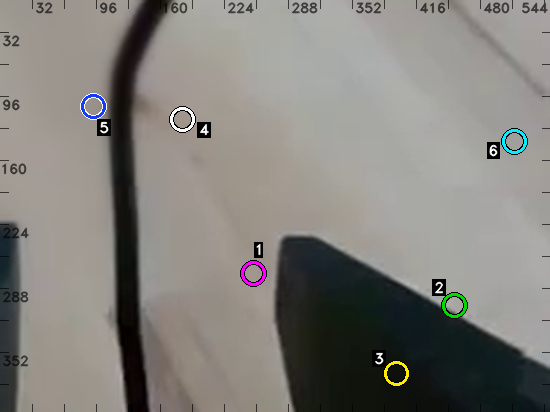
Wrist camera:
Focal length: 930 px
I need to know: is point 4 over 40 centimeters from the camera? No
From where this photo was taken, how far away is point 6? The camera is 30.3 centimeters from point 6.
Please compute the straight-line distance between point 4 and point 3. ~18.4 centimeters
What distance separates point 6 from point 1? Around 11.0 centimeters, point to point.
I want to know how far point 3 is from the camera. Its depth is about 8.1 centimeters.
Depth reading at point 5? Close to 24.7 centimeters.
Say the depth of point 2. 25.1 centimeters or so.
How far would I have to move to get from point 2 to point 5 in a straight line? Approximately 10.5 centimeters.
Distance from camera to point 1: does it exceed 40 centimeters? No
